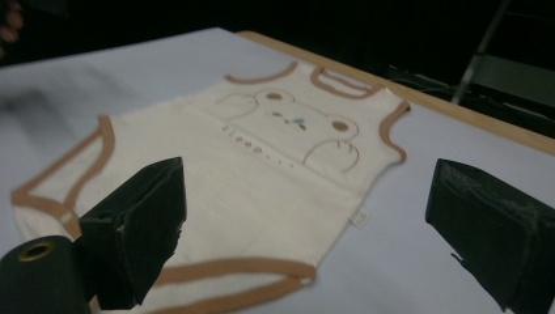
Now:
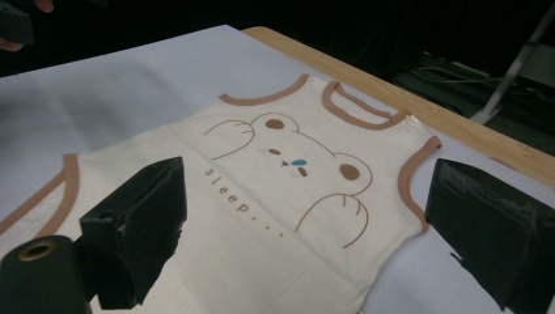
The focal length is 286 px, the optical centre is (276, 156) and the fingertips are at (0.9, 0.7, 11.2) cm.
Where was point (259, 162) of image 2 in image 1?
[266, 121]
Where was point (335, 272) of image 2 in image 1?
[338, 186]
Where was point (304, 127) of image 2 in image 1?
[299, 98]
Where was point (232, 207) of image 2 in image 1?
[248, 149]
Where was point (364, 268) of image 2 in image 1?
[360, 182]
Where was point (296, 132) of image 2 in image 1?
[293, 102]
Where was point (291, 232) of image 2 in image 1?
[299, 164]
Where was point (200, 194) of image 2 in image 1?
[220, 143]
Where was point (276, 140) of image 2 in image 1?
[277, 107]
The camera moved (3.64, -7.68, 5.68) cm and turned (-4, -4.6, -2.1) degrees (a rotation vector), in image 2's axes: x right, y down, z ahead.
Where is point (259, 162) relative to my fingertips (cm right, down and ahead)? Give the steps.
Same point in image 1: (266, 121)
Lens distortion: small
With the camera's turn undone = (266, 121) rotated by (4, 4.6, 2.1) degrees = (291, 101)
Parallax in y = 101 - 162 = -61 px
Pixels from centre = 101 - 156 = -55 px
Depth = (focal length × move down - pixels from centre × move ahead) / parallax = (286 × (-7.68) - (-55) × 5.68) / (-61) = (-2196.48 - (-312.4)) / (-61) = -1884.08 / (-61) = 30.9 cm
Right of the camera = (x - centre x) × depth / focal length = (259 - 276) × 30.9 / 286 = -1.8 cm
Down from the camera = (y - centre y) × depth / focal length = (162 - 156) × 30.9 / 286 = 0.6 cm
From the fingertips = (right, down, depth) - fingertips = (-1.8, 0.6, 30.9) - (0.9, 0.7, 11.2) = (-2.7, -0.1, 19.7) cm
Between the fingers? no
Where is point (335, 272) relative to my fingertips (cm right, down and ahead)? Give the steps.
Same point in image 1: (338, 186)
Lens distortion: small
With the camera's turn undone = (338, 186) rotated by (4, 4.6, 2.1) degrees = (361, 169)
Parallax in y = 169 - 272 = -103 px
Pixels from centre = 169 - 156 = 13 px
Depth = (focal length × move down - pixels from centre × move ahead) / parallax = (286 × (-7.68) - 13 × 5.68) / (-103) = (-2196.48 - 73.84) / (-103) = -2270.32 / (-103) = 22.0 cm
Right of the camera = (x - centre x) × depth / focal length = (335 - 276) × 22.0 / 286 = 4.5 cm
Down from the camera = (y - centre y) × depth / focal length = (272 - 156) × 22.0 / 286 = 8.9 cm
From the fingertips = (right, down, depth) - fingertips = (4.5, 8.9, 22.0) - (0.9, 0.7, 11.2) = (3.6, 8.2, 10.8) cm
Between the fingers? no
